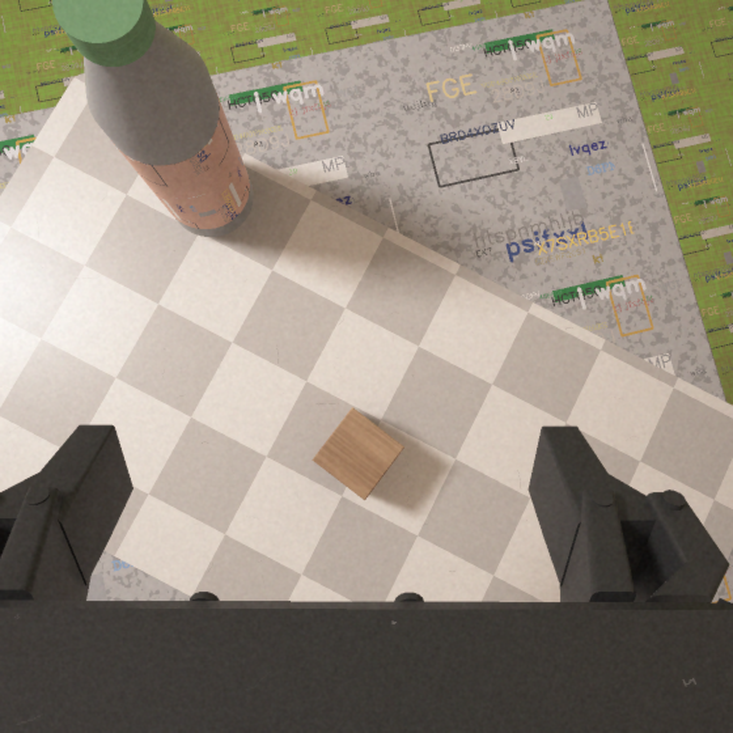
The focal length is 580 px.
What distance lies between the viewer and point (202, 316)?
35.4cm

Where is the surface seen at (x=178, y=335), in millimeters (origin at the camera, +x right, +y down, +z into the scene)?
(-114, -19, 352)

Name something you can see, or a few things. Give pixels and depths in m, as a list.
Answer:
- cube (357, 453): 0.313 m
- bottle (160, 111): 0.230 m

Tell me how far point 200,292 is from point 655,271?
287 mm

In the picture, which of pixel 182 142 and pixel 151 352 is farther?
pixel 151 352

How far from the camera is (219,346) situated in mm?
352

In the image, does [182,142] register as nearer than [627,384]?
Yes

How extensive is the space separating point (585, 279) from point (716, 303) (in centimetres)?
119.4

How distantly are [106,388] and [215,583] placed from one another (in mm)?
133

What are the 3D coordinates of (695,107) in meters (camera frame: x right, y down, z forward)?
(0.793, -0.623, 1.391)

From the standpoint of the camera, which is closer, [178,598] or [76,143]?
[178,598]

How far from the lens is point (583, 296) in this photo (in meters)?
0.36

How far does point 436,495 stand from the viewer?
0.35m

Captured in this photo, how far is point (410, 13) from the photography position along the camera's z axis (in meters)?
1.39

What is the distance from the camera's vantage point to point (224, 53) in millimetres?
1357

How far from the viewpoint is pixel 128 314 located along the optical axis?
352 mm

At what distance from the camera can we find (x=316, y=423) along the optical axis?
0.35 meters

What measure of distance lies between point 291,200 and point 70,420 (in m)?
0.19
